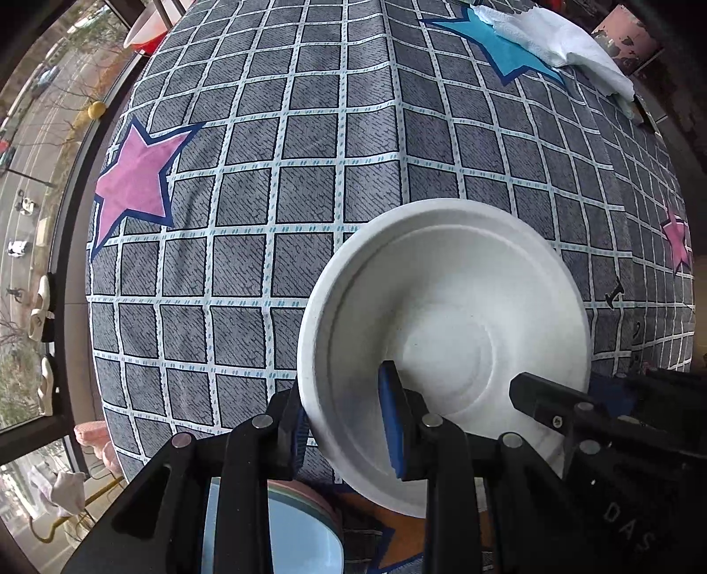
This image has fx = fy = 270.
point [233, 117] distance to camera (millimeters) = 155
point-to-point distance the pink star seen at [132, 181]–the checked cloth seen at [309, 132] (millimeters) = 147
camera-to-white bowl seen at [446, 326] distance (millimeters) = 134
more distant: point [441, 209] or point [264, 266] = point [264, 266]
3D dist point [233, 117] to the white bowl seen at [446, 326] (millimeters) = 203
